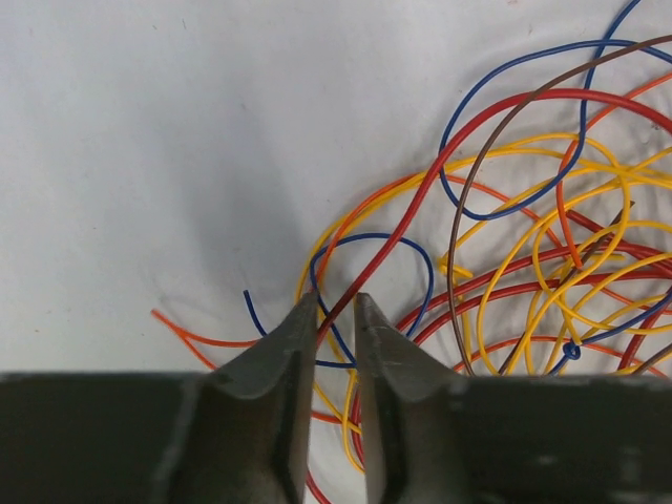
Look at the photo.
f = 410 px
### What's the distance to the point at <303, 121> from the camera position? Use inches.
5.8in.

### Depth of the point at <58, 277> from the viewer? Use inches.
6.2in.

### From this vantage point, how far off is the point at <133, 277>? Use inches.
6.2in.

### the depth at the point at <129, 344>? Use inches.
6.4in.

